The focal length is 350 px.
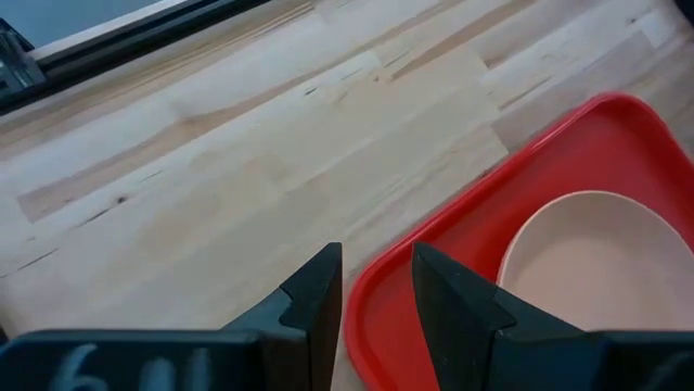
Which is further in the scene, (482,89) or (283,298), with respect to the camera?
(482,89)

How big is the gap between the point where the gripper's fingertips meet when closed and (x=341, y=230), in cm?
22.6

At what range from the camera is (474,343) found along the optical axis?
6.7 centimetres

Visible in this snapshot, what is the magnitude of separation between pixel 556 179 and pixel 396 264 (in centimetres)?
21.9

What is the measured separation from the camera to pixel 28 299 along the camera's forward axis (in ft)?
0.898

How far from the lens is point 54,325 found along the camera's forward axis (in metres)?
0.274

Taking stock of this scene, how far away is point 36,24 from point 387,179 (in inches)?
13.76

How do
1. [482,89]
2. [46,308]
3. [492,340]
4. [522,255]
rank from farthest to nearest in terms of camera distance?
[482,89]
[522,255]
[46,308]
[492,340]

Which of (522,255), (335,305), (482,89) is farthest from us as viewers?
(482,89)

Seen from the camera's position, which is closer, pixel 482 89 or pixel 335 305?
pixel 335 305

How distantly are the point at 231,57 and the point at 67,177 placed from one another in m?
0.180

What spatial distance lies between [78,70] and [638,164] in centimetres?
60.7

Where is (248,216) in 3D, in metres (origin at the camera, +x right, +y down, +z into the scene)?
(-0.092, 0.016, 0.320)

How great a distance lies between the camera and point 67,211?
291 mm

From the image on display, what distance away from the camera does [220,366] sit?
0.035 meters

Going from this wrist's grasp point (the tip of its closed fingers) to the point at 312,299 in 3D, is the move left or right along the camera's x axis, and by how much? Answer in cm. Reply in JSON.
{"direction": "left", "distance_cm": 1.7}

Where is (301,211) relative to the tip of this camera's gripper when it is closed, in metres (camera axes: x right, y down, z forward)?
(-0.055, -0.007, 0.221)

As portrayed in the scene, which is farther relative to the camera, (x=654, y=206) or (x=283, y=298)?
(x=654, y=206)

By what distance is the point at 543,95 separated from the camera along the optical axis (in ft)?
1.367

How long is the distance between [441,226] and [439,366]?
0.875 feet

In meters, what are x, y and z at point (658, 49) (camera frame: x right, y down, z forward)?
(0.420, -0.203, 0.472)

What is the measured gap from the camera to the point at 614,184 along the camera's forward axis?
1.351ft

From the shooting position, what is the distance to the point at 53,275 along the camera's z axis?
280 mm

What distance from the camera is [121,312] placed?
11.22 inches

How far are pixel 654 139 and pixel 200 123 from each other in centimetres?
52.0

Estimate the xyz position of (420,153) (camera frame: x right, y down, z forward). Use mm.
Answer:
(74, -47, 367)

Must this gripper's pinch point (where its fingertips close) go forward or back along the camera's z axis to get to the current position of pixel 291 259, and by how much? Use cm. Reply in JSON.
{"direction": "forward", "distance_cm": 21.1}
